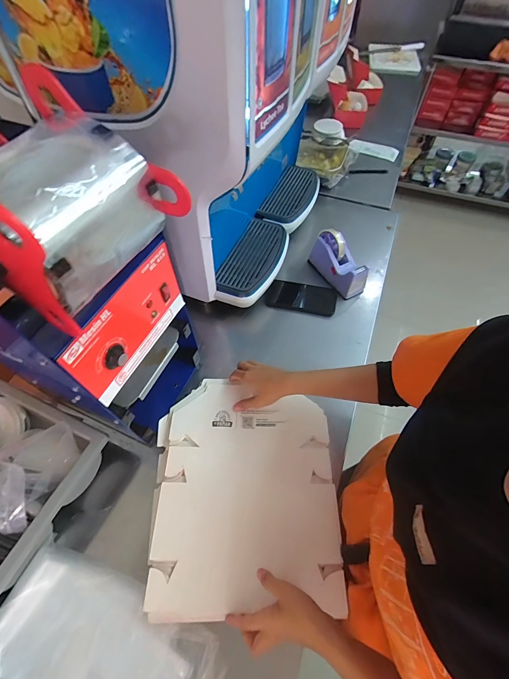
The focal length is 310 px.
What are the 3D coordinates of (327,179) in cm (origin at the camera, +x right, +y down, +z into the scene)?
(23.5, -51.4, 100.0)

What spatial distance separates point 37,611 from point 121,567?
0.114 m

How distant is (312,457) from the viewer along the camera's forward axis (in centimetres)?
55.9

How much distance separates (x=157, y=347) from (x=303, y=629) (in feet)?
1.414

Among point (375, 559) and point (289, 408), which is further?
point (289, 408)

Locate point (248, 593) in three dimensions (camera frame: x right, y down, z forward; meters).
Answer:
(-0.009, 0.372, 0.457)

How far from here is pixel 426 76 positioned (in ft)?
6.153

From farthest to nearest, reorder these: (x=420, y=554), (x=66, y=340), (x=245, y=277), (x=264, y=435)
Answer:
(x=245, y=277) → (x=264, y=435) → (x=66, y=340) → (x=420, y=554)

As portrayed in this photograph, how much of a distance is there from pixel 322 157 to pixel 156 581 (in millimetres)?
1246

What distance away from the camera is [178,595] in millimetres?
451

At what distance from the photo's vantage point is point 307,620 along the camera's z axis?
371 mm

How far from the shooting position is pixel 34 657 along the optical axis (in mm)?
423

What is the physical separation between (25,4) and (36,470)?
0.641 metres

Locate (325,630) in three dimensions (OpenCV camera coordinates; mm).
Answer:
(82, 336, 360)

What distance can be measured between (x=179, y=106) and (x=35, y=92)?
0.525ft

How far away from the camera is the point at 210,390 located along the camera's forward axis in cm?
62.6

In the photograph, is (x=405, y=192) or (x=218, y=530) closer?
(x=218, y=530)

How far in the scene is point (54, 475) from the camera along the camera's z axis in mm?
531

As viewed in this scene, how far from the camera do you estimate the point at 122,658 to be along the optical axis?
17.00 inches

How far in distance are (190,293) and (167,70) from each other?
0.424 metres

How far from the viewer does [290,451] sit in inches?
22.34

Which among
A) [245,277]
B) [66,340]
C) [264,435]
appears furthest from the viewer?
[245,277]
